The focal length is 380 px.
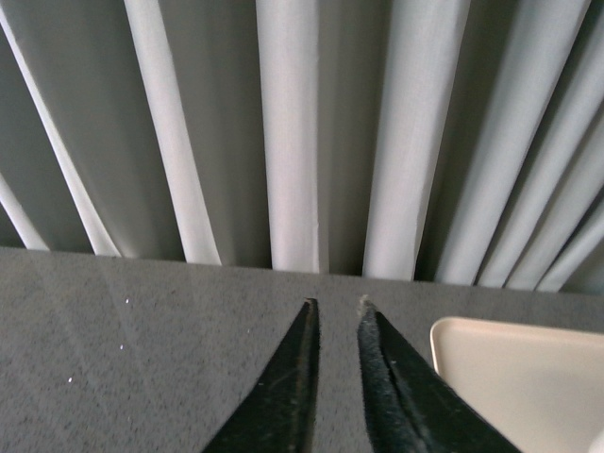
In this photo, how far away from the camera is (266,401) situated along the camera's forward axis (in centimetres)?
6.4

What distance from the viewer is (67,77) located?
1.302 ft

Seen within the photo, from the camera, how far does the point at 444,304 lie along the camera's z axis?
1.593ft

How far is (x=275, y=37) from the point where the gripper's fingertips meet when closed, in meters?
0.319

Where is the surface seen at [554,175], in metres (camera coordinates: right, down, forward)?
(0.265, -0.059, 0.389)

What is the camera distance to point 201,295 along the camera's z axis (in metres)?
0.495

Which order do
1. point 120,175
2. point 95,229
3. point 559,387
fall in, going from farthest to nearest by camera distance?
point 95,229, point 120,175, point 559,387

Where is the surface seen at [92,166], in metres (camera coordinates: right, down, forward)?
(-0.255, -0.080, 0.457)

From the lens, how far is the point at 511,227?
0.450 meters

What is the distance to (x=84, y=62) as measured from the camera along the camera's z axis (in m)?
0.400

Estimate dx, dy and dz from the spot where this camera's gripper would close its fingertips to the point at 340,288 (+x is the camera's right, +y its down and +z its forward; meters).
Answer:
(0.044, 0.055, 0.409)

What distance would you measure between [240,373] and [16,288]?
13.65 inches

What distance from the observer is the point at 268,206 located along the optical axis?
1.608ft

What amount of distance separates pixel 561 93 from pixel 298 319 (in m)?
0.392

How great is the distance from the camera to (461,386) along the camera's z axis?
0.383 meters

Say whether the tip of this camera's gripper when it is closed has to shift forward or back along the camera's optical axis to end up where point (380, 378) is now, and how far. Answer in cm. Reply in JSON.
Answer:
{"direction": "back", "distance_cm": 2.5}

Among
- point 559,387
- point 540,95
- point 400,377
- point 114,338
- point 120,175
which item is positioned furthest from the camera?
point 120,175

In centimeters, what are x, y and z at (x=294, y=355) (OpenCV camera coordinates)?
(-0.1, 2.5, 7.5)

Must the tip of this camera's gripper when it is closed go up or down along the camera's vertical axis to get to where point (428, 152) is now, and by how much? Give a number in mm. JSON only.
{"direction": "up", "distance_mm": 106}

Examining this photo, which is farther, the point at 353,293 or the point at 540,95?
the point at 353,293

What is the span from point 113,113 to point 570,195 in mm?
528

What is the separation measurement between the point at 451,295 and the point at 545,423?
0.179 metres

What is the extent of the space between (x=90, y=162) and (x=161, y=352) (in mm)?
243

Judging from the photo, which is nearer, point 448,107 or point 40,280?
point 448,107

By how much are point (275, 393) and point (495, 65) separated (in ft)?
1.321

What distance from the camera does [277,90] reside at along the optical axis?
0.377m

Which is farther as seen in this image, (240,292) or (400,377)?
(240,292)
